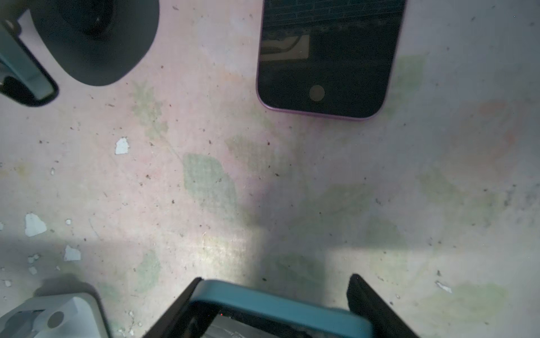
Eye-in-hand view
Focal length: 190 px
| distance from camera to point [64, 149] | 13 centimeters |
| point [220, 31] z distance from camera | 11 centimeters |
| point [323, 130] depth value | 11 centimeters |
